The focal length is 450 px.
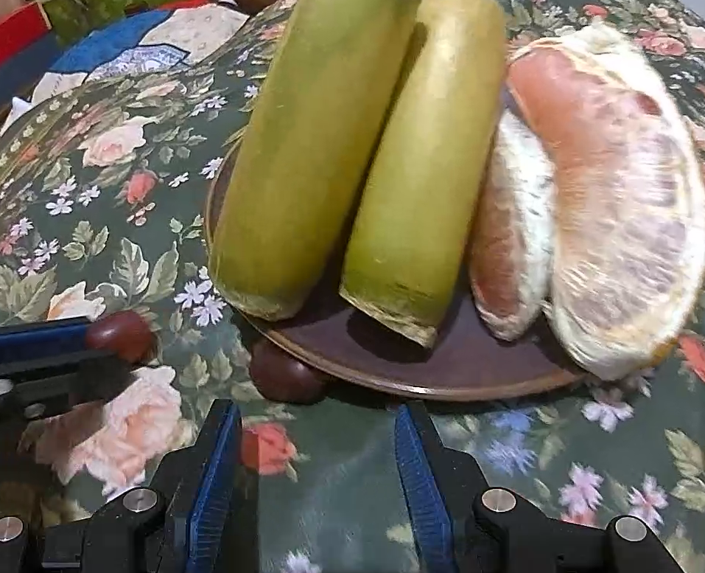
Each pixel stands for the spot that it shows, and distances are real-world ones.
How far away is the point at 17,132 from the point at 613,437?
18.70 inches

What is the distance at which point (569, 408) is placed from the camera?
0.392ft

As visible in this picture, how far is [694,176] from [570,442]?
8.4 cm

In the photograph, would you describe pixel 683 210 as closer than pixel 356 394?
Yes

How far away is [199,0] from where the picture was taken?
834 millimetres

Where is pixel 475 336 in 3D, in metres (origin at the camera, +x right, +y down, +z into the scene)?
(0.039, 0.015, 0.139)

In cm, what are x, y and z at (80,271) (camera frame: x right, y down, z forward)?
(-12.1, -0.8, 17.8)

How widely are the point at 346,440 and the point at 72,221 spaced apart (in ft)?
0.581

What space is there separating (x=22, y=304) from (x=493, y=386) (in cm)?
19.0

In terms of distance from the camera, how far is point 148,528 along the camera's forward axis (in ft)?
0.211

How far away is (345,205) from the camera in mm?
127

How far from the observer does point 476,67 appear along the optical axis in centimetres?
12.0

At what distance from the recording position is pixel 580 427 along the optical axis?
11.6cm

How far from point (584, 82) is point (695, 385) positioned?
0.345 feet

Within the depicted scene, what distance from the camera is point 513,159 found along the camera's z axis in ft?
0.432

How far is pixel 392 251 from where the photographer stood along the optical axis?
4.71 inches

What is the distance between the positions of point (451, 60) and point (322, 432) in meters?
0.115

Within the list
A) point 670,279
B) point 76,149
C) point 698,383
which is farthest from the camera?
point 76,149

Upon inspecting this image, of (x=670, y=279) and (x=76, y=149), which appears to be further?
(x=76, y=149)

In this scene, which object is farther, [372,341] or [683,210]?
[372,341]

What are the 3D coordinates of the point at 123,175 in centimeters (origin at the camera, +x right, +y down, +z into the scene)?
(-12.1, -6.0, 21.6)

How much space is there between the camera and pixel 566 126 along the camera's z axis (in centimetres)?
12.4

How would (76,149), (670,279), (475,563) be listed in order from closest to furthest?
(475,563) → (670,279) → (76,149)
